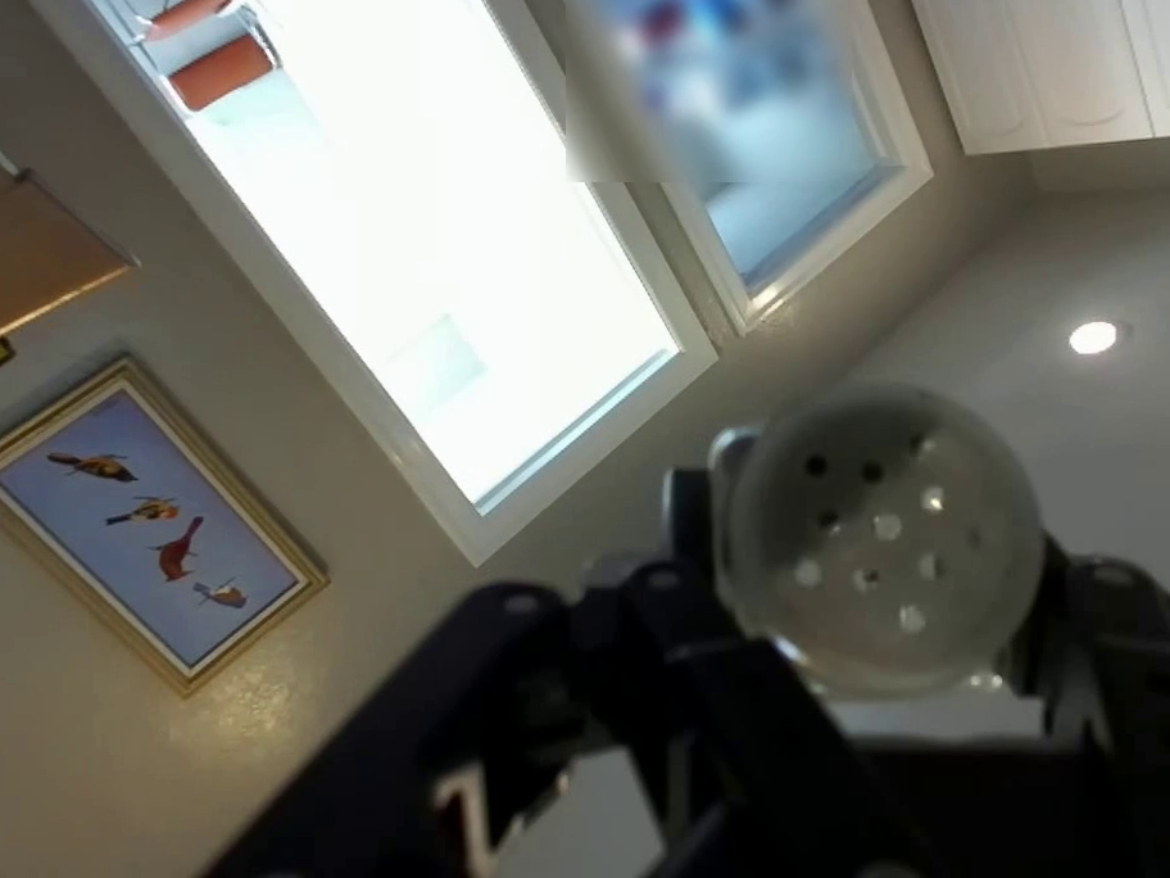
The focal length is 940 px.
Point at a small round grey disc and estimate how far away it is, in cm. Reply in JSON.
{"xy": [883, 539], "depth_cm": 13.7}
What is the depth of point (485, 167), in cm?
272.3
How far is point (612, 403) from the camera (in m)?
2.628
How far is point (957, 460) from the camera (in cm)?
13.9
